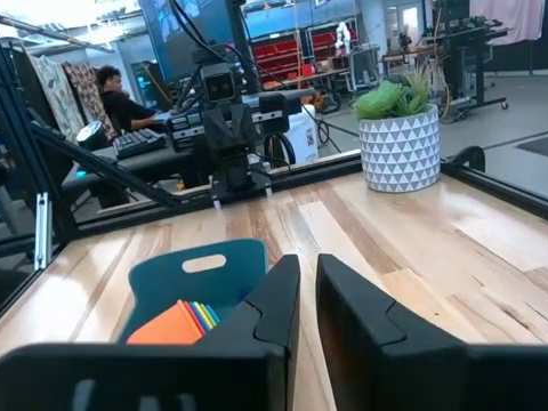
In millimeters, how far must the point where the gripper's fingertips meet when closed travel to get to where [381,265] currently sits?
331

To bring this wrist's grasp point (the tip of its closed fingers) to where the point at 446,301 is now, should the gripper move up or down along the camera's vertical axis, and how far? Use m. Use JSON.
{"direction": "down", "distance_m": 0.070}

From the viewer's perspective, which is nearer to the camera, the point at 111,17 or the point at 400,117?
the point at 400,117

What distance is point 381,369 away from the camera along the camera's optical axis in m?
0.062

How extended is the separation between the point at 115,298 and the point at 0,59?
468 millimetres

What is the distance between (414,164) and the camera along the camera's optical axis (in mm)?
607

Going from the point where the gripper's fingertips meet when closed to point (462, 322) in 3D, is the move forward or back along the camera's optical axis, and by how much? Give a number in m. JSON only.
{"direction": "forward", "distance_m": 0.208}

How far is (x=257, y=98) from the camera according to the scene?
58.7cm

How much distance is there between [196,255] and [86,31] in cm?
409.1

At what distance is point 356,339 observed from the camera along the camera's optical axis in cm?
7.4

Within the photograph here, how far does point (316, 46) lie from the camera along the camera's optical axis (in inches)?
153.68

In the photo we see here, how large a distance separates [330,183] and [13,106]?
0.578m

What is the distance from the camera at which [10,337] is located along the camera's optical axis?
440mm

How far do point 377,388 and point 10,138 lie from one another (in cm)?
77.3

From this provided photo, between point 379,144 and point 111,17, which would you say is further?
point 111,17

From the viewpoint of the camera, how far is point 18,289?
56.7cm

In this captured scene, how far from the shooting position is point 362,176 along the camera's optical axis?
2.232 ft

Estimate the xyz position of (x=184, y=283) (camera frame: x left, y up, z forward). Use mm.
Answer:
(99, -86, 407)

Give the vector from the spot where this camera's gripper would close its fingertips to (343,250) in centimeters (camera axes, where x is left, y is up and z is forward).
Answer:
(-7.7, -3.7, 35.6)

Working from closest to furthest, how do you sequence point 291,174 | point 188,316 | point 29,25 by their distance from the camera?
point 188,316 → point 291,174 → point 29,25

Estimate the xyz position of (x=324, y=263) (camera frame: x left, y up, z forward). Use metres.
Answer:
(-0.014, -0.016, 0.101)

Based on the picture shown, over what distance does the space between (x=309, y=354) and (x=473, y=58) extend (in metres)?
4.350

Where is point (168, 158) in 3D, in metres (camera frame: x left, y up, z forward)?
(0.400, 0.179, 1.404)

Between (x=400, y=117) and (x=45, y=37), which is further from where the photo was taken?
(x=45, y=37)

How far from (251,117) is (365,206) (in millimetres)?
224

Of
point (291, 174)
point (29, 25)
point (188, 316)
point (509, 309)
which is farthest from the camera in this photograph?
point (29, 25)

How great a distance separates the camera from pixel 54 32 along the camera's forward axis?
11.675 feet
